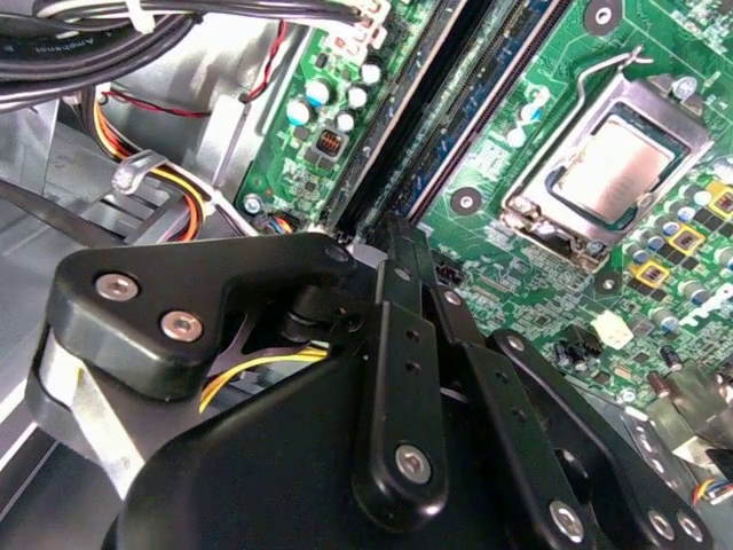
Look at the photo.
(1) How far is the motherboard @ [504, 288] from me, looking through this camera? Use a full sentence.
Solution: In this image, the depth of the motherboard @ [504, 288] is roughly 0.201m.
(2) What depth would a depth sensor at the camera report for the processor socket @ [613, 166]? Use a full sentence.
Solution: Along the camera's viewing axis, the processor socket @ [613, 166] is 0.164m out.
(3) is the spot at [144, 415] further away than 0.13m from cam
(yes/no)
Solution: No.
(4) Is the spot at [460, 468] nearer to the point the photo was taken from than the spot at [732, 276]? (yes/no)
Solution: Yes.
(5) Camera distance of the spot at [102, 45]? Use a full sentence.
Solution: The spot at [102, 45] is at a depth of 0.108m.
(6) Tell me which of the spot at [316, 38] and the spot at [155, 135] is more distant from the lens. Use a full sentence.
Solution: As for the spot at [316, 38] and the spot at [155, 135], the farther away is the spot at [155, 135].
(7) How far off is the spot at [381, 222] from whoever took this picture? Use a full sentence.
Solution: By my estimate, the spot at [381, 222] is 0.184m from the camera.
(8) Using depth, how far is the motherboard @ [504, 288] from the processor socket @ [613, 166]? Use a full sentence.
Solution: The motherboard @ [504, 288] and the processor socket @ [613, 166] are 0.065m apart.
